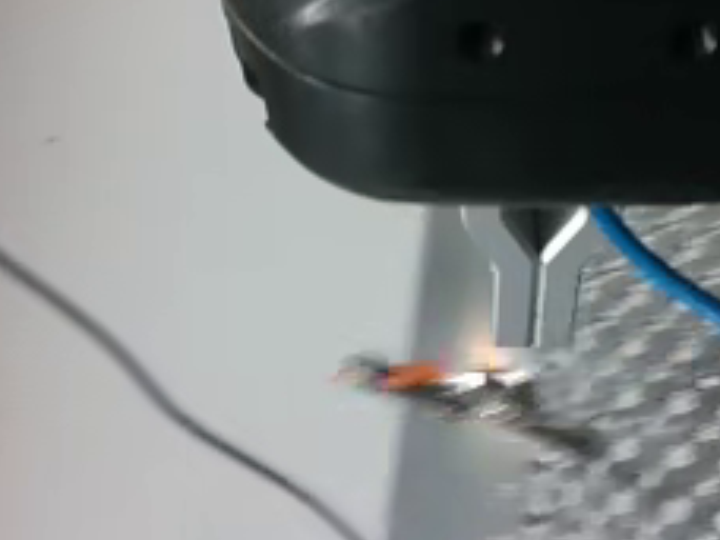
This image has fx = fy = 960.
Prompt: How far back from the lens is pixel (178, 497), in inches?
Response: From the lens, pixel (178, 497) is about 17.6 in away.

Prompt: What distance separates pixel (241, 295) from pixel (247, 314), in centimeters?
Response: From pixel (241, 295) to pixel (247, 314) it is 1.1 cm.

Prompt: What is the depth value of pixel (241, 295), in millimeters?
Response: The distance between the lens and pixel (241, 295) is 461 mm.

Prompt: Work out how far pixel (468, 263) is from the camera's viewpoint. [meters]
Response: Pixel (468, 263) appears at a camera distance of 0.398 m.

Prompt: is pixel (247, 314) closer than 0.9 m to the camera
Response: yes

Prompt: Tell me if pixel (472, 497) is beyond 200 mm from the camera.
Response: yes

